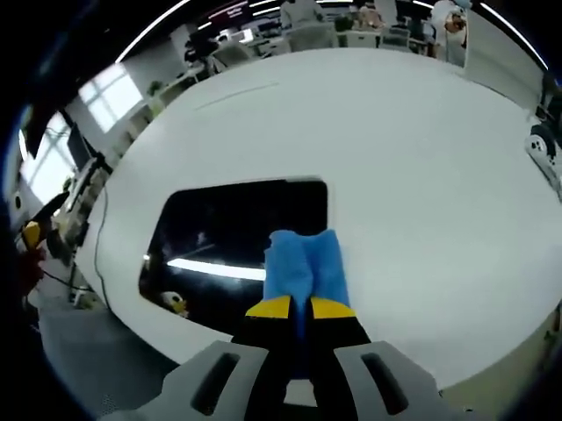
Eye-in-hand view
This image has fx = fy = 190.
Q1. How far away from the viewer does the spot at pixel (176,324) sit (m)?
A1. ~0.135 m

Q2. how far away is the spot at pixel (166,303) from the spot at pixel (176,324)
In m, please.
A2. ~0.027 m

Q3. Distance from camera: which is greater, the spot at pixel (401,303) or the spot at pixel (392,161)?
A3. the spot at pixel (392,161)

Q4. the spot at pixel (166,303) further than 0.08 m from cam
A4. yep

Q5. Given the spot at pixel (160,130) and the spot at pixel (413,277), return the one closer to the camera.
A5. the spot at pixel (413,277)

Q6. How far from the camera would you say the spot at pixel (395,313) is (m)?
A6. ~0.108 m

